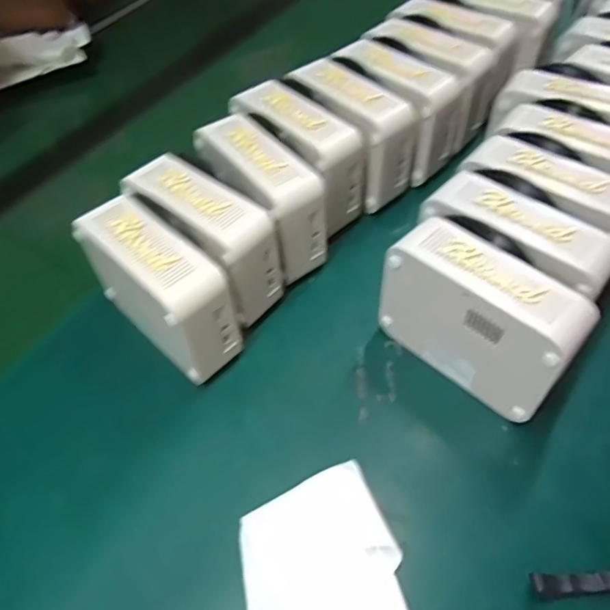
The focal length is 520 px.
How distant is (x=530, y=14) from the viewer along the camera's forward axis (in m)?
0.52

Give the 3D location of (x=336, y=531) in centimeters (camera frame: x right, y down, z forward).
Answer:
(2.0, 13.9, 32.0)

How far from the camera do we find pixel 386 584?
0.30m

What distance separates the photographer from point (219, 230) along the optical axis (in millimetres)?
352

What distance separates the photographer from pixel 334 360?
1.305ft

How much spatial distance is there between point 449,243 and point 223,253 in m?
0.15

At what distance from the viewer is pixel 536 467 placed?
0.34 m

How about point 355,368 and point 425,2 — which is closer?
point 355,368

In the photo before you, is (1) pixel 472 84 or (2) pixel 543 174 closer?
(2) pixel 543 174

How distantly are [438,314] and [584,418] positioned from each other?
0.12m

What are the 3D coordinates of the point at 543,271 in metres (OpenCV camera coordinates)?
(0.147, -0.020, 0.321)

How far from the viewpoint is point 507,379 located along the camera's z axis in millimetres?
338

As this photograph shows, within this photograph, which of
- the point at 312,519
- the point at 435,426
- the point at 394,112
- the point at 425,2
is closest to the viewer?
the point at 312,519

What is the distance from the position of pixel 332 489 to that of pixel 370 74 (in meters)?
0.35

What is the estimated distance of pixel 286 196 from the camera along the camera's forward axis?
0.38m

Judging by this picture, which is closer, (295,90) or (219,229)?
(219,229)

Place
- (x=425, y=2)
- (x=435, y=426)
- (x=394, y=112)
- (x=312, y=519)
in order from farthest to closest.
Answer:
1. (x=425, y=2)
2. (x=394, y=112)
3. (x=435, y=426)
4. (x=312, y=519)

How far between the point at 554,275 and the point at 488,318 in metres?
0.05

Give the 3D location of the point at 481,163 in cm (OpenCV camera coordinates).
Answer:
(12.8, -10.2, 37.8)

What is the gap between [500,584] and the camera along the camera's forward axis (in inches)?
12.02

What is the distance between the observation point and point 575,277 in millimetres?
319

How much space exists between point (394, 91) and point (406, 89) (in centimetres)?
1.1

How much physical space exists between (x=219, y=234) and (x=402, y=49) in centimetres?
27.3
